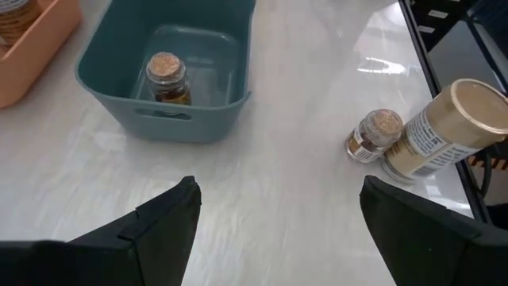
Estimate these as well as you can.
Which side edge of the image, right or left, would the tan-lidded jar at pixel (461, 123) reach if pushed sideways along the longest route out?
left
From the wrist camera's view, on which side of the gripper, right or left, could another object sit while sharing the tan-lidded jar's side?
right
